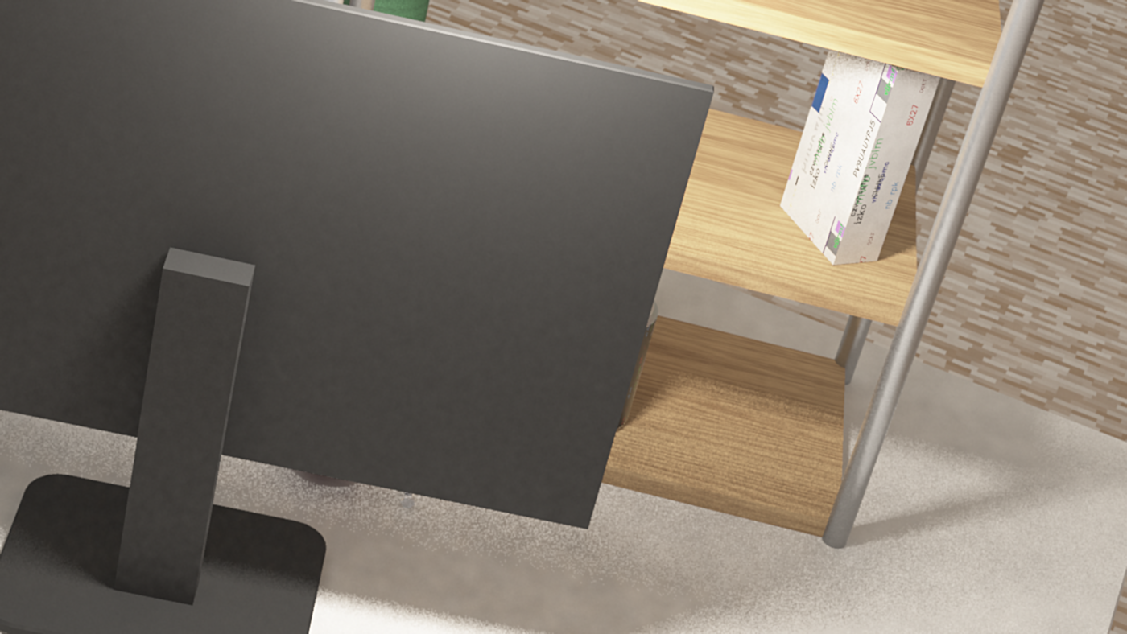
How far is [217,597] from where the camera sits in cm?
170.2

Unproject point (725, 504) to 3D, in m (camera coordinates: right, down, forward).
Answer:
(0.128, 0.148, 1.921)

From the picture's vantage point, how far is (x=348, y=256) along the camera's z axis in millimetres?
1558

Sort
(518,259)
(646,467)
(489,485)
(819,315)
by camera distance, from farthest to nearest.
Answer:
(819,315) → (646,467) → (489,485) → (518,259)

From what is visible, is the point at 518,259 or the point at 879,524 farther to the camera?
the point at 879,524

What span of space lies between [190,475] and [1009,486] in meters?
0.75

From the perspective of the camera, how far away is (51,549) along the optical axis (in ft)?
5.59

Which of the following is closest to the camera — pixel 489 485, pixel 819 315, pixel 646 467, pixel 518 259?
pixel 518 259

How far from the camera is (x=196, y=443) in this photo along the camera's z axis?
1612mm

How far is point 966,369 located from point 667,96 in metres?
1.92

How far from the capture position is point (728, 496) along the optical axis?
75.45 inches

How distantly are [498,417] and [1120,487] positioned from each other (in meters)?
0.69

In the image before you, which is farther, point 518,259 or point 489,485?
point 489,485

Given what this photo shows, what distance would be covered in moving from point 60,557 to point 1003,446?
0.83m

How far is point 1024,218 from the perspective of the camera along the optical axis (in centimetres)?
371.6

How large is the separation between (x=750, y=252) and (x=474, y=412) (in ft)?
1.00

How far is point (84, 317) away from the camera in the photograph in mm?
1593

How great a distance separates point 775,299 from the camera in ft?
11.05

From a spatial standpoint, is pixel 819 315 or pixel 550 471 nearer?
pixel 550 471

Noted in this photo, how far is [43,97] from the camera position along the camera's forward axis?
59.26 inches

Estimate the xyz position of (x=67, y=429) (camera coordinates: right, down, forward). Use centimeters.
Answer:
(-37.2, 8.4, 183.4)

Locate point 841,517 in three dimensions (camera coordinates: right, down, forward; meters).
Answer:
(0.217, 0.156, 1.903)

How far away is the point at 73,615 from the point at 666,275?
0.73 metres
